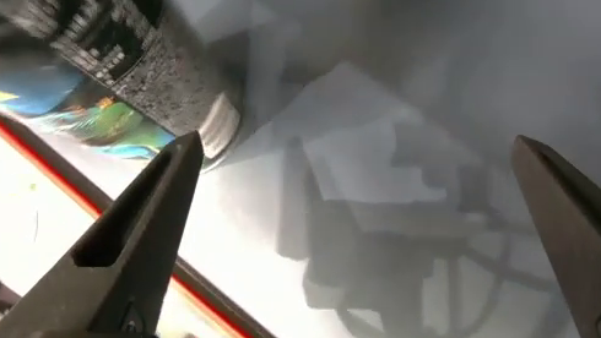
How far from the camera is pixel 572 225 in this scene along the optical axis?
0.088 metres

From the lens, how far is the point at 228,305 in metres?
0.208

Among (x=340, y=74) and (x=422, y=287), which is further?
(x=340, y=74)

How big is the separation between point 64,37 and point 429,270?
0.591ft

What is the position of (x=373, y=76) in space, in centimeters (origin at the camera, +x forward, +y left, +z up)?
(22.7, -4.2, 5.3)

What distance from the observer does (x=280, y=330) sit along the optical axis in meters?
0.203

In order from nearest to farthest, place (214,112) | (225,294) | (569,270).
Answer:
(569,270) < (214,112) < (225,294)

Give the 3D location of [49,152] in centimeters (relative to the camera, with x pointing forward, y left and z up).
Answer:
(23.1, 13.8, 0.9)

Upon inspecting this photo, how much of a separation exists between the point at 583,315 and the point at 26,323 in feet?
0.355

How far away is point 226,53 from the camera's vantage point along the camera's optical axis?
238mm

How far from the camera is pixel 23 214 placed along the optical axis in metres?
0.247

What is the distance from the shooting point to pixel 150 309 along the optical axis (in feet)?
0.297

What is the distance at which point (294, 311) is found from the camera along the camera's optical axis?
20.4 centimetres

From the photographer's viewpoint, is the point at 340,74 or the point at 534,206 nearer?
the point at 534,206

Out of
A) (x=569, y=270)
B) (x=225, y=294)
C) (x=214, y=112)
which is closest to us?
(x=569, y=270)

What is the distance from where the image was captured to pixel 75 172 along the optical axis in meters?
0.225

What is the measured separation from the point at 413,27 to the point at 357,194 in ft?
0.346

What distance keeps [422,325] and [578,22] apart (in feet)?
0.643

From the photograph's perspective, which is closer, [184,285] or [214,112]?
[214,112]

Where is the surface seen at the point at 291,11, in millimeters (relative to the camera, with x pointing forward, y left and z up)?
(241, 5, 95)

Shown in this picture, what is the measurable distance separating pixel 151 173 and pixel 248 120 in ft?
0.420

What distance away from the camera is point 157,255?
94 mm

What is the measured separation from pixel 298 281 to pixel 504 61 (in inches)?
6.63
